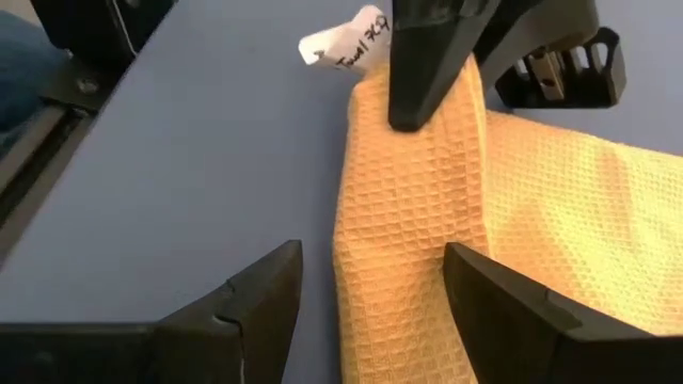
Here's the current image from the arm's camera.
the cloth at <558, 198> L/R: right
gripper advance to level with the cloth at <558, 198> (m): 0.053
